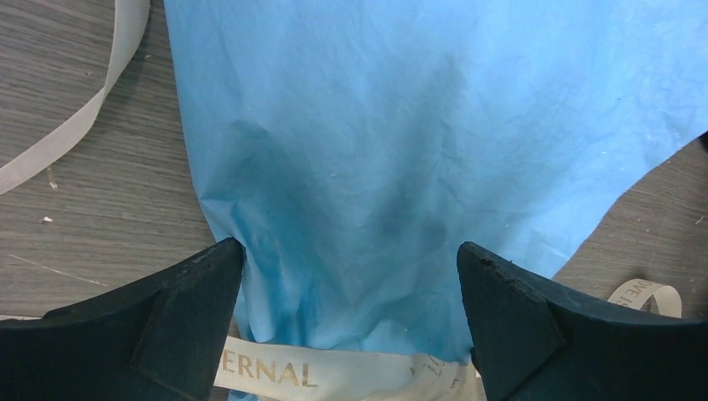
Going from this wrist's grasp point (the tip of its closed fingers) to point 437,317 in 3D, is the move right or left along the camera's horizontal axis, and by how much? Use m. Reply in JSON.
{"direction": "right", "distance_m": 0.046}

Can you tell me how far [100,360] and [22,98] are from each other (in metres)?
0.12

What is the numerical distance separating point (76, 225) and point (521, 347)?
6.80 inches

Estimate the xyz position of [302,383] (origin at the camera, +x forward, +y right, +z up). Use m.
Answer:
(0.176, -0.025, -0.089)

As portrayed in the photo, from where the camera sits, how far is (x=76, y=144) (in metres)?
0.14

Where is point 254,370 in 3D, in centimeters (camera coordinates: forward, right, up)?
(17.0, -4.7, -7.9)

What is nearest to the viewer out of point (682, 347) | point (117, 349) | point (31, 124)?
point (682, 347)

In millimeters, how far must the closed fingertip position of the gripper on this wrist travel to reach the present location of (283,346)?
64

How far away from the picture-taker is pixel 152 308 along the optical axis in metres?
0.08

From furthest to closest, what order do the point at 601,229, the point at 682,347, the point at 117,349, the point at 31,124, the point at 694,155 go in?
the point at 694,155 → the point at 601,229 → the point at 31,124 → the point at 117,349 → the point at 682,347

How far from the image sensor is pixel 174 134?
15.8 cm

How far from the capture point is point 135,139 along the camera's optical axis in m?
0.15

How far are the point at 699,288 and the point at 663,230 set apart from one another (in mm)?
129

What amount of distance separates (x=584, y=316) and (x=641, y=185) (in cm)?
32.1

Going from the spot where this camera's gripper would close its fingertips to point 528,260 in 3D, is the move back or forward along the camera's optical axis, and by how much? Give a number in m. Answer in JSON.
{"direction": "forward", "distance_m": 0.046}

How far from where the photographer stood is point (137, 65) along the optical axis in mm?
146

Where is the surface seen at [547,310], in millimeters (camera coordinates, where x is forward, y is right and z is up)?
(78, 42, -23)

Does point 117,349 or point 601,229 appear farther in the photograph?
point 601,229

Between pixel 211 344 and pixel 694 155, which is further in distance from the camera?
pixel 694 155

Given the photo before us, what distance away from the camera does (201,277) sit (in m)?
0.11

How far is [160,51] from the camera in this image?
0.485 feet

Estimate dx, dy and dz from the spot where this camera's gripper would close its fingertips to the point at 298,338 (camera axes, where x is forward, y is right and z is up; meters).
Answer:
(0.024, -0.024, -0.048)

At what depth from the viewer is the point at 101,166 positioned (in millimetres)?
149

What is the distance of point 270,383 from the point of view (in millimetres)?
173

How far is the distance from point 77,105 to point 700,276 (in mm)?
569

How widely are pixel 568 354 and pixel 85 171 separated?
6.96 inches

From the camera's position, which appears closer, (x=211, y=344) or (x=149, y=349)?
(x=149, y=349)
